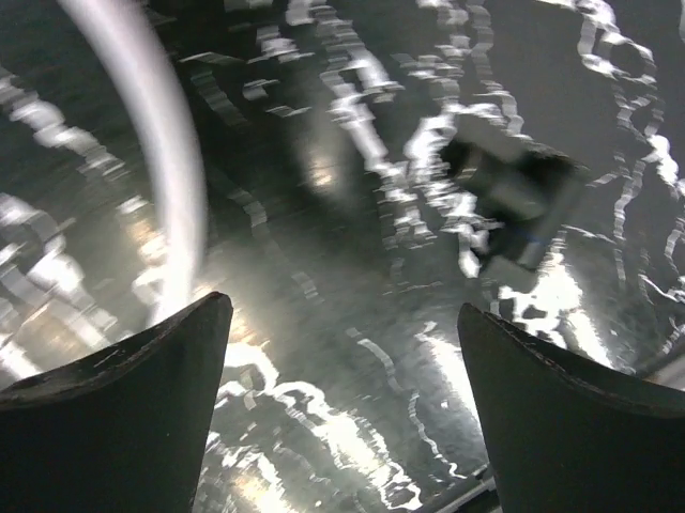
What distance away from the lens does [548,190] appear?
0.186 meters

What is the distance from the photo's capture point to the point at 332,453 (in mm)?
246

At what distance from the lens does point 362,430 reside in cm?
24.4

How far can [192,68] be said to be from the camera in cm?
16.1

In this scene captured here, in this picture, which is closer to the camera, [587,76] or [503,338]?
[503,338]

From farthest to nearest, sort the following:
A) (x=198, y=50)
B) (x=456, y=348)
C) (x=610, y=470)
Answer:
(x=456, y=348) → (x=198, y=50) → (x=610, y=470)

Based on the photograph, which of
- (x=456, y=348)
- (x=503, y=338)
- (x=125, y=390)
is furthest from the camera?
(x=456, y=348)

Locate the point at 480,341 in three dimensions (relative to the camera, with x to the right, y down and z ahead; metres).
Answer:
(0.040, 0.024, 0.125)

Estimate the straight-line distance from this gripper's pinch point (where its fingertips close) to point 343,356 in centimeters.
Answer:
8.0

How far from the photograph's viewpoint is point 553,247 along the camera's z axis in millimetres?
223

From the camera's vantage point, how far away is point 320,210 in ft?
0.628

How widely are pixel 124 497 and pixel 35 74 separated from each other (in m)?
0.152

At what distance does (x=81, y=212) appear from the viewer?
17.2 cm

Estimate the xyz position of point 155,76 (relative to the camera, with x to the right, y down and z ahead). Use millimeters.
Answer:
(-70, -68, 152)

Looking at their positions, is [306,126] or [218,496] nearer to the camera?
[306,126]

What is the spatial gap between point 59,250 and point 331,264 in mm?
117

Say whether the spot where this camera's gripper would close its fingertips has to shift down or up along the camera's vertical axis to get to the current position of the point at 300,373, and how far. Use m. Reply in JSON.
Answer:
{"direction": "down", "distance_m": 0.040}

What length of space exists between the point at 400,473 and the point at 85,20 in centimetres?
28.0

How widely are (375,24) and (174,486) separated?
0.173m

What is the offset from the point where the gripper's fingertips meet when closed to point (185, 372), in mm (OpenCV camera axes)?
(-41, 10, -39)

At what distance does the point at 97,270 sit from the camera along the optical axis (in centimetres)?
18.2

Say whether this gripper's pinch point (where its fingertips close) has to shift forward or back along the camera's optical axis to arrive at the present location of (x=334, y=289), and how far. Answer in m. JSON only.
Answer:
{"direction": "forward", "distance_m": 0.058}

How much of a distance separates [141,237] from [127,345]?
90 millimetres

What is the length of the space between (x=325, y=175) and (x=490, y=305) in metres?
0.116

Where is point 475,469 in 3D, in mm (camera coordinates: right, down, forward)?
(86, 139, 277)

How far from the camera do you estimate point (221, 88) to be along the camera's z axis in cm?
16.5

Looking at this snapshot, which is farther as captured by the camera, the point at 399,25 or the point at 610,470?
the point at 399,25
